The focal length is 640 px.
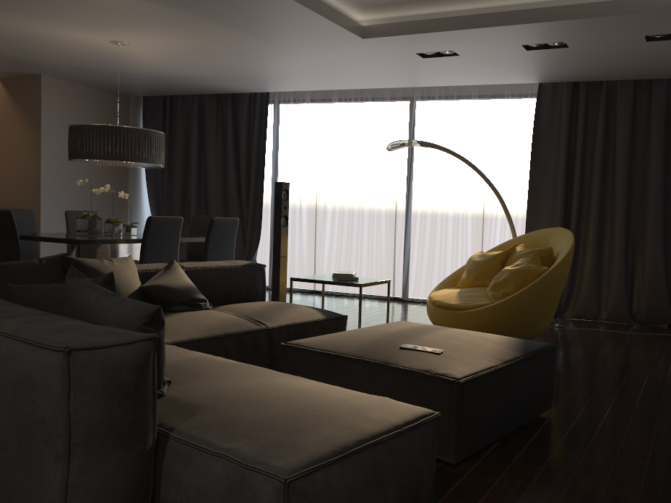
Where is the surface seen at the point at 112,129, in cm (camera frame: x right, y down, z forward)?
(-188, -104, 568)

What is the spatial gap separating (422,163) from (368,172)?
2.36ft

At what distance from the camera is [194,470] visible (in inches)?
71.4

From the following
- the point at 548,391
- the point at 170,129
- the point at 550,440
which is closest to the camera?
the point at 550,440

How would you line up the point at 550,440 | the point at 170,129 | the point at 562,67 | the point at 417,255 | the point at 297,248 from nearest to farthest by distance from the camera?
1. the point at 550,440
2. the point at 562,67
3. the point at 417,255
4. the point at 297,248
5. the point at 170,129

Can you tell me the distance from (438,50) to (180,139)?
14.7ft

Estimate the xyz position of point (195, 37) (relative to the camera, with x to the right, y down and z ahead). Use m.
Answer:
(-1.19, -1.84, 5.65)

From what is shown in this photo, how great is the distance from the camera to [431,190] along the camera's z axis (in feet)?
24.8

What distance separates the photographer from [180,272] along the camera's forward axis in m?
3.99

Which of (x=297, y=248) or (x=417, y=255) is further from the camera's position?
(x=297, y=248)

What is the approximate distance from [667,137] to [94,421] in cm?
613

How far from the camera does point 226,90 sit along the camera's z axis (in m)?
8.05

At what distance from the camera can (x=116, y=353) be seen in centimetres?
176

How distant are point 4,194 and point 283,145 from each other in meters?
3.37

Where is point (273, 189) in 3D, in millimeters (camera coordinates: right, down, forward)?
(-805, -814, 8526)

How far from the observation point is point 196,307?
3788 millimetres

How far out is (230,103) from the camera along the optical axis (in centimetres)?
849

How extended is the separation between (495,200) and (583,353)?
105 inches

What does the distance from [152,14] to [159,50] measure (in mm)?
1205

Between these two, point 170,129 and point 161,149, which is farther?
point 170,129

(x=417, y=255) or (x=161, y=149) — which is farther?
(x=417, y=255)

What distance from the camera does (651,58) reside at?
5241 mm

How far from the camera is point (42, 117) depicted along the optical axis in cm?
779
